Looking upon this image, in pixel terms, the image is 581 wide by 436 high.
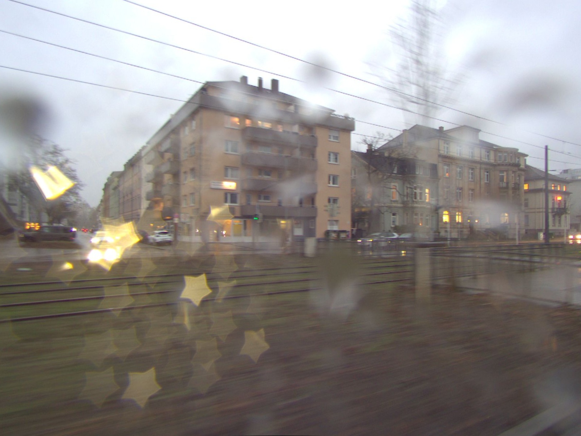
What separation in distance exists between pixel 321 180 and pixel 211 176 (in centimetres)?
1374

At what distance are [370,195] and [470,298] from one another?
41.4m

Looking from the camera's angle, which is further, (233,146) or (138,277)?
(233,146)

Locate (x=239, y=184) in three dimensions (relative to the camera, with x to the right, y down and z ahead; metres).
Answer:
(-5.79, -3.61, 40.04)

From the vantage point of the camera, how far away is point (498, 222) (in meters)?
63.5

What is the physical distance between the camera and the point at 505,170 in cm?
6800

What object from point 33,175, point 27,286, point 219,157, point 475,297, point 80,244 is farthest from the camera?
point 219,157

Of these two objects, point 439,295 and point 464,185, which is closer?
point 439,295

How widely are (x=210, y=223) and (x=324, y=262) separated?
26.5 meters

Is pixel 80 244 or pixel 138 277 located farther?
pixel 80 244

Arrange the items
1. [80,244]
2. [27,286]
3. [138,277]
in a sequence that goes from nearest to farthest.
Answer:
[27,286] < [138,277] < [80,244]

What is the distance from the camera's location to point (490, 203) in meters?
68.1

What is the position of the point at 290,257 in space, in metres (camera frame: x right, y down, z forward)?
(-0.02, 1.88, 17.91)

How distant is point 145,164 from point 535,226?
81185 millimetres

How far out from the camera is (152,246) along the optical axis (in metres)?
36.6

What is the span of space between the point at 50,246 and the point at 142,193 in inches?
1406

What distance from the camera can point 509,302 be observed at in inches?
270

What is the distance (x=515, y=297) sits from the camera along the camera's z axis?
7.31 metres

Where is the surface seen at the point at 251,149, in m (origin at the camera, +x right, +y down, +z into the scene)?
(-4.58, -7.56, 41.03)

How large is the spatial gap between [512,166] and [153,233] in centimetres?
6535

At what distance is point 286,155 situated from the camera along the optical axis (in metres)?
41.7

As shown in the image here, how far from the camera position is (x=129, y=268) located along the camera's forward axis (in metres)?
12.8

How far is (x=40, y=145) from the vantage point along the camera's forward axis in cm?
2985
